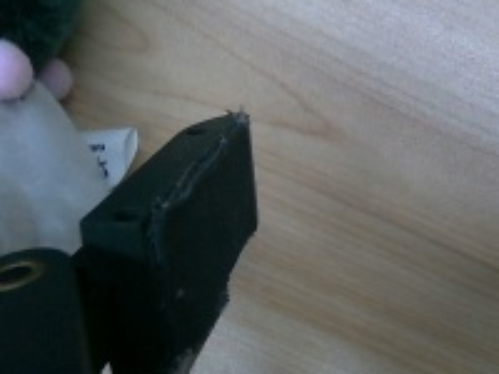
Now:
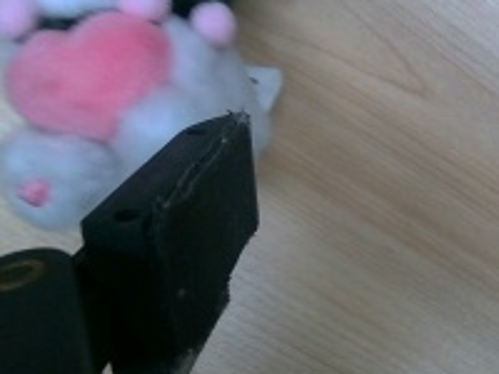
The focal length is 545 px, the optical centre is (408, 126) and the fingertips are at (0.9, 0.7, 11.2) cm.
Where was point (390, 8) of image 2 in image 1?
[273, 39]
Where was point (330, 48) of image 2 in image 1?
[204, 96]
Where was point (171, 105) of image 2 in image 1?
out of view
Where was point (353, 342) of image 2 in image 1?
out of view
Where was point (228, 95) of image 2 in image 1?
[20, 161]
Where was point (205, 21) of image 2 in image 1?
out of view
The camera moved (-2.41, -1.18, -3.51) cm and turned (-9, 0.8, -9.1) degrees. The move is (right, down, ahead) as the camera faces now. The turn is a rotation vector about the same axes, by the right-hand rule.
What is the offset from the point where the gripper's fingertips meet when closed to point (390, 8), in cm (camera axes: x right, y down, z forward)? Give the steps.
In image 1: (273, 39)
Lens distortion: small
Without the rotation = (273, 39) rotated by (9, -0.8, 9.1) degrees = (282, -74)
Disparity in x = 282 - 390 = -108 px
Pixels from centre = 282 - 408 = -126 px
Depth = (focal length * move right - pixels from centre * move ahead) / disparity = (545 * (-2.41) - (-126) * (-3.51)) / (-108) = (-1313.45 - 442.26) / (-108) = -1755.71 / (-108) = 16.3 cm
Right of the camera = (x - centre x) * depth / focal length = (390 - 408) * 16.3 / 545 = -0.5 cm
Down from the camera = (y - centre y) * depth / focal length = (8 - 126) * 16.3 / 545 = -3.5 cm
From the fingertips = (right, down, depth) - fingertips = (-0.5, -3.5, 16.3) - (0.9, 0.7, 11.2) = (-1.4, -4.2, 5.1) cm
Would the fingertips close on that exact spot? no
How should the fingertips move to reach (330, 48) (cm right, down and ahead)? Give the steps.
In image 1: (204, 96)
Lens distortion: small
Without the rotation = (204, 96) rotated by (9, -0.8, 9.1) degrees = (204, -25)
Disparity in x = 204 - 330 = -126 px
Pixels from centre = 204 - 408 = -204 px
Depth = (focal length * move right - pixels from centre * move ahead) / disparity = (545 * (-2.41) - (-204) * (-3.51)) / (-126) = (-1313.45 - 716.04) / (-126) = -2029.49 / (-126) = 16.1 cm
Right of the camera = (x - centre x) * depth / focal length = (330 - 408) * 16.1 / 545 = -2.3 cm
Down from the camera = (y - centre y) * depth / focal length = (48 - 126) * 16.1 / 545 = -2.3 cm
From the fingertips = (right, down, depth) - fingertips = (-2.3, -2.3, 16.1) - (0.9, 0.7, 11.2) = (-3.2, -3.0, 4.9) cm
Would the fingertips close on that exact spot? no
